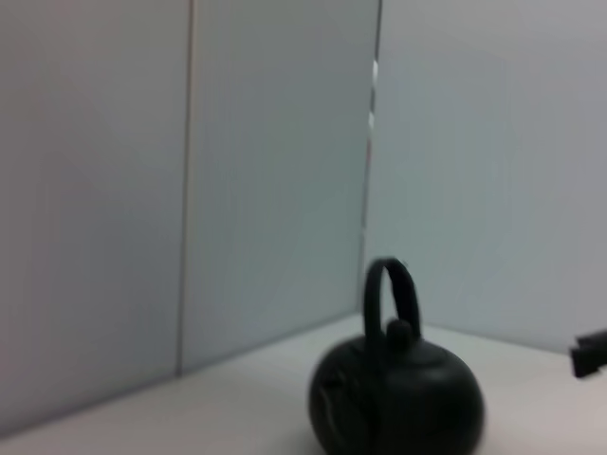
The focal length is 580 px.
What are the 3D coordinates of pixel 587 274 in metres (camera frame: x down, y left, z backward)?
(0.058, -0.380, -0.764)

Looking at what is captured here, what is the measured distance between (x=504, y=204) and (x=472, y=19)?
10.26 inches

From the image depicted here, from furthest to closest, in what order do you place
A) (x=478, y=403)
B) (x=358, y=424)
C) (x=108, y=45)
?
(x=108, y=45) → (x=478, y=403) → (x=358, y=424)

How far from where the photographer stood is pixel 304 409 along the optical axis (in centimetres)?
53.8

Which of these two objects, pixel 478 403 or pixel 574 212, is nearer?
pixel 478 403

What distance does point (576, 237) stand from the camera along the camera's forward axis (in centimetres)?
76.7

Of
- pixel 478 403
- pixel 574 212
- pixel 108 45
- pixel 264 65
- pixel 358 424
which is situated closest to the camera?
pixel 358 424

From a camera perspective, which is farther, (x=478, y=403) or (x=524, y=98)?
(x=524, y=98)

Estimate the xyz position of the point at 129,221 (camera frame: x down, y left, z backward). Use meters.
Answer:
(-0.008, 0.152, -0.524)

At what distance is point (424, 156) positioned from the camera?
86.0 centimetres

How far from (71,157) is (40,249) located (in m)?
0.08

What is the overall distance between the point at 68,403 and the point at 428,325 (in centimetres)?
54.4

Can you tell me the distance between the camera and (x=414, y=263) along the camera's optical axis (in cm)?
88.1

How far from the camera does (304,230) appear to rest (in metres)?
0.77

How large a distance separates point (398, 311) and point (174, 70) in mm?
303

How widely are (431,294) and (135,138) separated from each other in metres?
0.53

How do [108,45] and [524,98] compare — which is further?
[524,98]

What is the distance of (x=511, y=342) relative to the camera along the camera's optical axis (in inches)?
32.23

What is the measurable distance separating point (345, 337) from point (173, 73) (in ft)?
1.38

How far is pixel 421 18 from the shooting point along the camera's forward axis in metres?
0.84

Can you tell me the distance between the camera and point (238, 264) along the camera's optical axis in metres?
0.66

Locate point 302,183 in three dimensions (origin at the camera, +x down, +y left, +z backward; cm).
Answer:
(-6.1, -0.6, -75.1)

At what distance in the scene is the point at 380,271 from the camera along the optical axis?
42.1 centimetres
